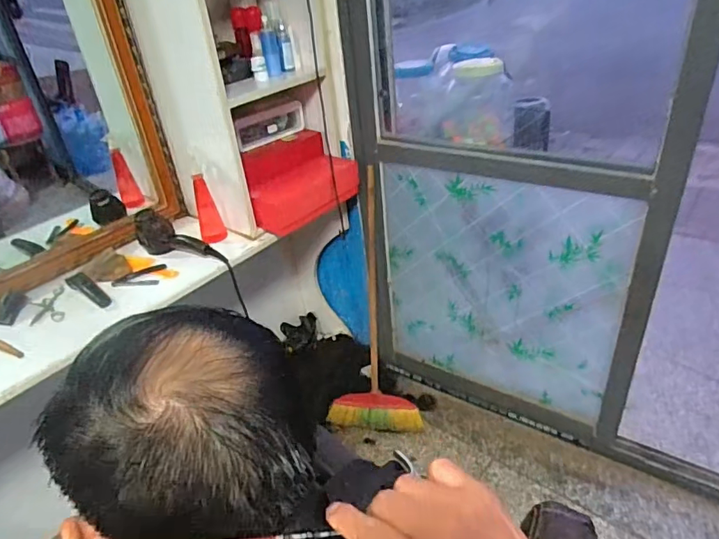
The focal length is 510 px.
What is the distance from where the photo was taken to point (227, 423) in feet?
1.028

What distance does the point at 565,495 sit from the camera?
1472 mm

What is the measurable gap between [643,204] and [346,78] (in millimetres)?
826

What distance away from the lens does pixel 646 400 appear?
1748 mm

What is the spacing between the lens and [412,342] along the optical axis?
1.812 meters

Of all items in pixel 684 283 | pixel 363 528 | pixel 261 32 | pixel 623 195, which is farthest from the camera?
pixel 684 283

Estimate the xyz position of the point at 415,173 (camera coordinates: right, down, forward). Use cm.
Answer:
(16.4, -28.0, 147.5)

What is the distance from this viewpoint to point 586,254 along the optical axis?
1275mm

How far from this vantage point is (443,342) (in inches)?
68.38

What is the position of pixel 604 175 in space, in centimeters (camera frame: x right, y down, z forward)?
(56.5, -21.6, 116.8)

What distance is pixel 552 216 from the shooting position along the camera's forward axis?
127.9cm

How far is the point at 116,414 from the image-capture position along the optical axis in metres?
0.302

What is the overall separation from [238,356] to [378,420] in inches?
55.79

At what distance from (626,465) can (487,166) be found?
3.272ft

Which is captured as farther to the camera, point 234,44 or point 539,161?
point 234,44

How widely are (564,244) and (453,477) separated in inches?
43.92

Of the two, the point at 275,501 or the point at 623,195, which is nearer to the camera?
the point at 275,501

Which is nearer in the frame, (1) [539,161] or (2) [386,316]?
(1) [539,161]

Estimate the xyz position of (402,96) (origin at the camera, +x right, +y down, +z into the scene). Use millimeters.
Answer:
(160, -644, 1886)

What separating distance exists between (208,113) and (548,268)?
967 millimetres

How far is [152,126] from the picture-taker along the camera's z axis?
138.1cm

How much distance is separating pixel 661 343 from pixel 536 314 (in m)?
0.792

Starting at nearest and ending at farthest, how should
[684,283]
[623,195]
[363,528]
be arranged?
[363,528] → [623,195] → [684,283]
